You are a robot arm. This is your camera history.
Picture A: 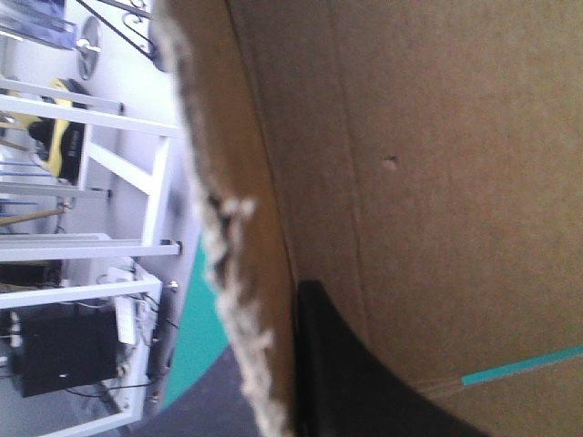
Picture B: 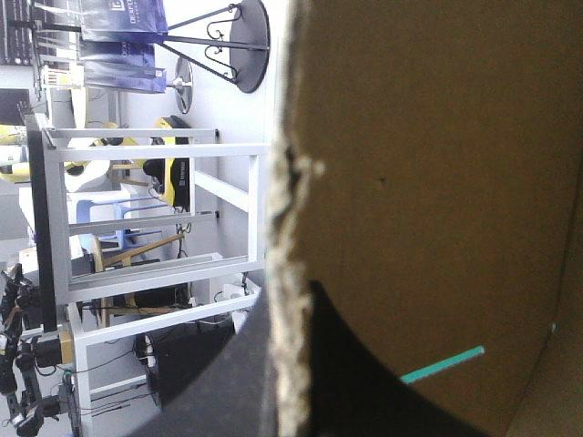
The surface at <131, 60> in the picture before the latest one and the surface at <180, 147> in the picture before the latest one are 0.9 m apart.
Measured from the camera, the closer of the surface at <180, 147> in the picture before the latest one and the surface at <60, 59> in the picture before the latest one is the surface at <180, 147> in the picture before the latest one.
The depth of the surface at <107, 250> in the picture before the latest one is 2.1 m.
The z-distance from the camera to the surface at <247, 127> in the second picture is 2.7 m.
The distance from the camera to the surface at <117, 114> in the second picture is 5.3 m.
